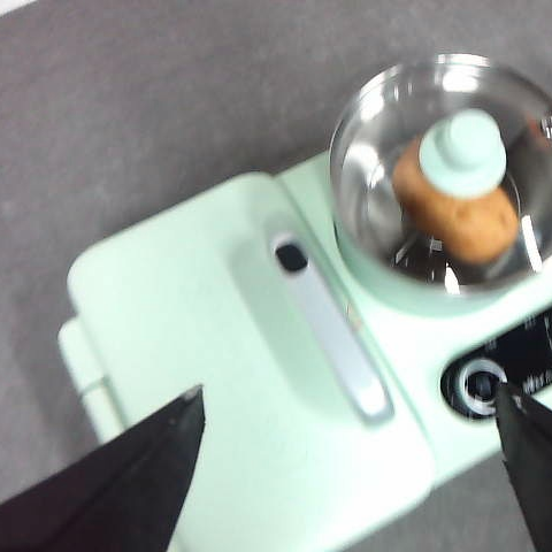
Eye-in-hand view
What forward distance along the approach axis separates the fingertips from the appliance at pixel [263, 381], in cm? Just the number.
18.8

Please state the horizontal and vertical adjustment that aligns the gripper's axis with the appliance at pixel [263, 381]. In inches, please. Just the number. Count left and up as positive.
2.3, -4.4

